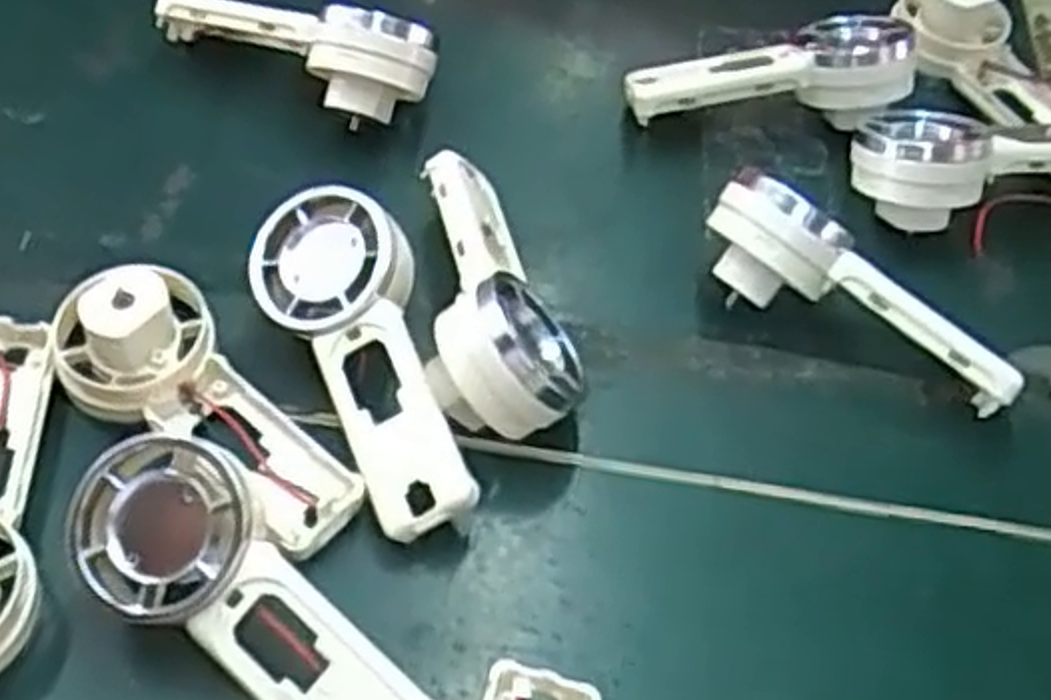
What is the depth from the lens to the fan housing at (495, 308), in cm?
33.6
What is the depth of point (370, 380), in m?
0.295
